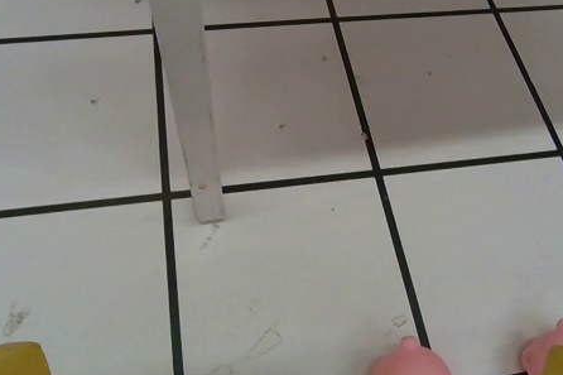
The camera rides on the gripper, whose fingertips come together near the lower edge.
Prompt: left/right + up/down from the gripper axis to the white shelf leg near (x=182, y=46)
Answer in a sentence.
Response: To center the white shelf leg near (x=182, y=46) on the tool axis, the gripper moves 29 mm left and 48 mm up.

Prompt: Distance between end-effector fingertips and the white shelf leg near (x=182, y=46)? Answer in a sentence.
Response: The white shelf leg near (x=182, y=46) is located 83 mm from the end effector's fingertips.

